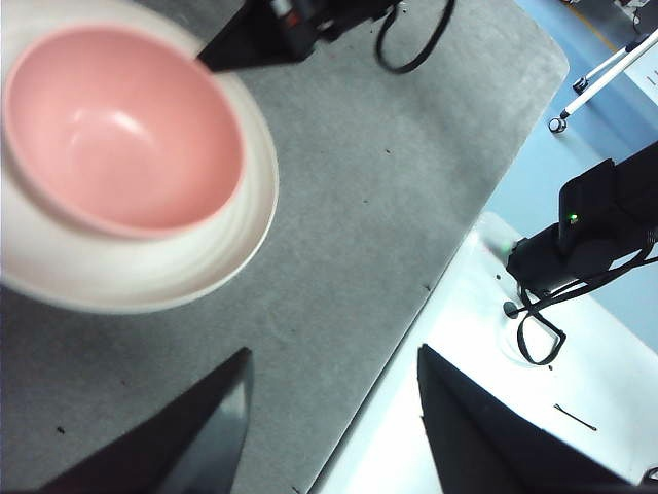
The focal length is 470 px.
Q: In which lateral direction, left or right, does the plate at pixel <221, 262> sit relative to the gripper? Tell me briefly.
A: Relative to the gripper, the plate at pixel <221, 262> is on the left.
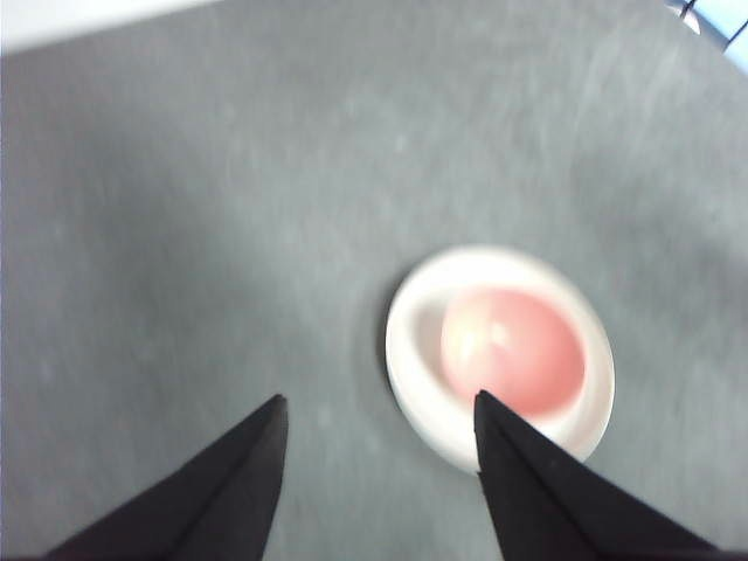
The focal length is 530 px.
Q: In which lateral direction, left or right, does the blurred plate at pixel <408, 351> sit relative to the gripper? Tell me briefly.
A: Relative to the gripper, the blurred plate at pixel <408, 351> is on the right.
